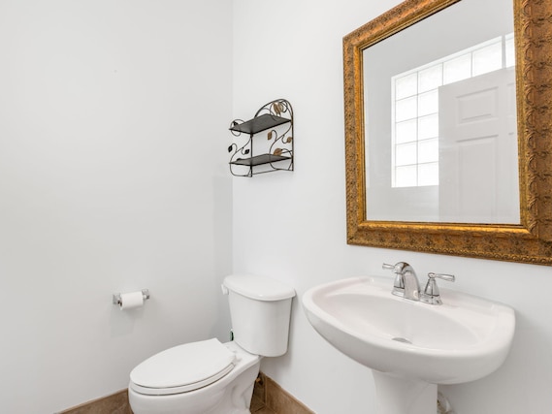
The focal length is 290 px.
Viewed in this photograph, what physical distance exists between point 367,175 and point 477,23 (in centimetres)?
57

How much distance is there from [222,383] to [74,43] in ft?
5.81

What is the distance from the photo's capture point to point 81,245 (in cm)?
146

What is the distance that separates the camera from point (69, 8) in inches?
56.5

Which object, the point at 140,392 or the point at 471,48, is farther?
the point at 140,392

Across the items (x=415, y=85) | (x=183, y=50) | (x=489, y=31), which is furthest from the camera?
(x=183, y=50)

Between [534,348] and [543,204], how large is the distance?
39 cm

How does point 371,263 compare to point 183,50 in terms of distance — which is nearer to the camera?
point 371,263

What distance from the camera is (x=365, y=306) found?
39.0 inches

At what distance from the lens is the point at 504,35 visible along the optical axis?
802 mm

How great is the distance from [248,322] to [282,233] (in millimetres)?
480

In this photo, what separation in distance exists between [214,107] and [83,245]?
110 cm

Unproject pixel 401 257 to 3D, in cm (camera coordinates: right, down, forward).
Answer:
(46, 18, 104)

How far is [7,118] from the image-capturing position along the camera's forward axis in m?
1.30

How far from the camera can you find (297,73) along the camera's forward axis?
1455 mm

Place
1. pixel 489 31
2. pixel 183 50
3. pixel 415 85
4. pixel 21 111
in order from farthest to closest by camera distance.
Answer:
pixel 183 50 → pixel 21 111 → pixel 415 85 → pixel 489 31

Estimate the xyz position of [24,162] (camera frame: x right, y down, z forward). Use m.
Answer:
(-1.15, -0.20, 1.33)

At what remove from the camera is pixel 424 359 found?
587 millimetres

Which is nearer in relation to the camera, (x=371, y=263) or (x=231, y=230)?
(x=371, y=263)

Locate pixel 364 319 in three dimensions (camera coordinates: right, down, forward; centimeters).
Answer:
(31, 39, 99)

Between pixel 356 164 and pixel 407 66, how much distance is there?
393mm

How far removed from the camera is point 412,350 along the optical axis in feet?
1.95

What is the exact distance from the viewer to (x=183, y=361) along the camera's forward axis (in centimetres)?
133
